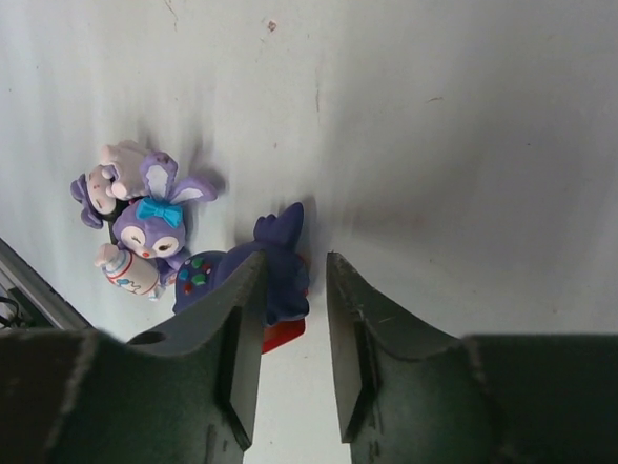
[request] lateral offset of the dark blue toy located at (204, 271) from the gripper fingers?
[reply] 0.04 m left, roughly.
[request] Should the hand be moved left or right to match up with the purple rabbit toy located at (150, 229)?
[reply] Confirmed: left.
[request] Determine if the end effector, advanced 0.074 m along its pointing direction, would still be short of the purple rabbit toy located at (150, 229).
[reply] Nope.
